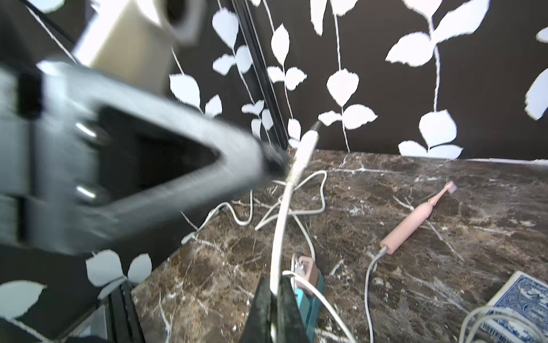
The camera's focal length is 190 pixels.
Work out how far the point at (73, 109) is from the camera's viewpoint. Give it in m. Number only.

0.060

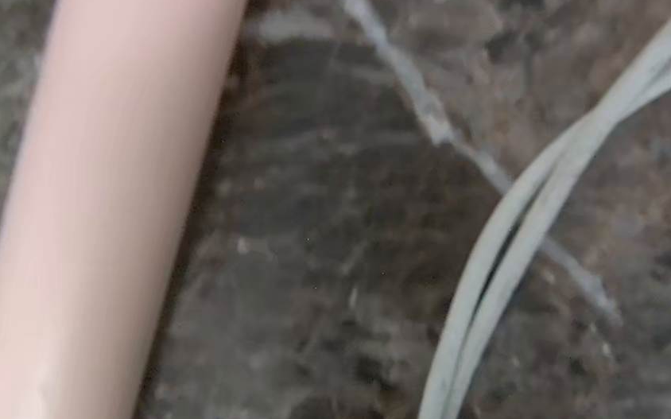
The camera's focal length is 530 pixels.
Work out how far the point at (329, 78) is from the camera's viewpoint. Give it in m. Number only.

0.093

